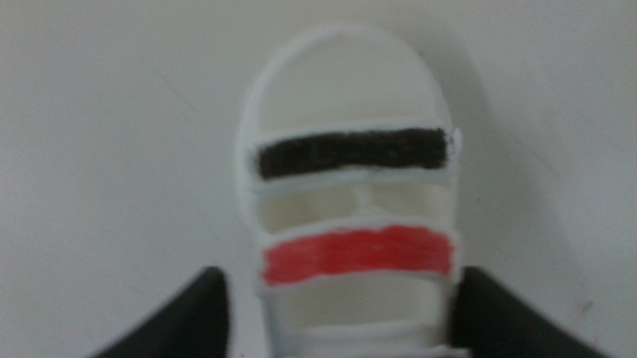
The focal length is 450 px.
Input: Which of the sandal @ <347, 208> and the point at <559, 106> is at the front, depth-wise?
[A] the sandal @ <347, 208>
[B] the point at <559, 106>
Output: [A]
Input: Along the viewing direction, how far away is the point at <605, 162>?
[A] 66 mm
[B] 36 mm
[C] 124 mm
[D] 19 mm
Output: [C]
Input: Compared with the point at <80, 80>, is the point at <431, 211> farther from the camera?
[A] No
[B] Yes
Output: [A]
Input: Farther one, the point at <368, 84> or the point at <56, 140>?
[A] the point at <56, 140>
[B] the point at <368, 84>
Output: [A]
